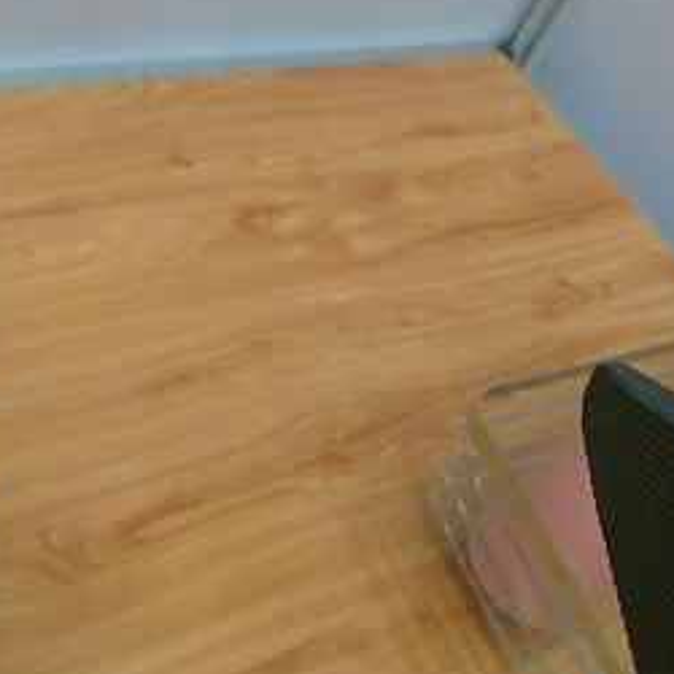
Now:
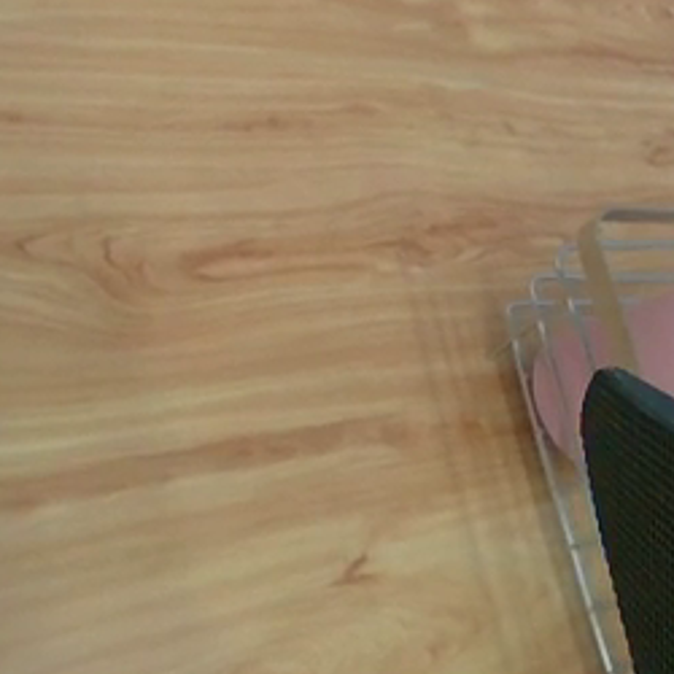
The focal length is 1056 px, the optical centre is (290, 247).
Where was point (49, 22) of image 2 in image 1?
out of view
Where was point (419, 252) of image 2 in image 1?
[341, 462]
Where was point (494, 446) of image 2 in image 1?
[452, 630]
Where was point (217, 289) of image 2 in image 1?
[156, 550]
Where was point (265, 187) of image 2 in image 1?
[184, 440]
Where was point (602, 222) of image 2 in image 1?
[484, 402]
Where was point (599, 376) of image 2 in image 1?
on the gripper
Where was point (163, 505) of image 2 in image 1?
out of view
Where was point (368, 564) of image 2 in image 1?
out of view
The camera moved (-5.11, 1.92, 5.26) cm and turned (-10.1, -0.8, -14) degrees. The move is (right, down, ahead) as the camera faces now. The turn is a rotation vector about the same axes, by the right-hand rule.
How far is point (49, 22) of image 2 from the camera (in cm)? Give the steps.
Match in image 1: out of view, so can't triangulate
Estimated depth ≈ 53.7 cm
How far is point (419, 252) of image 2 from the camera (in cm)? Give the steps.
Match in image 1: (341, 462)
Lens distortion: small
Without the rotation = (341, 462) rotated by (10.1, 0.8, 14) degrees = (324, 282)
Parallax in x = 324 − 419 = -95 px
Pixels from centre = 324 − 290 = 34 px
Depth = (focal length × move right − pixels from centre × move ahead) / parallax = (1056 × (-5.11) − 34 × 5.26) / (-95) = (-5396.16 − 178.84) / (-95) = -5575 / (-95) = 58.7 cm
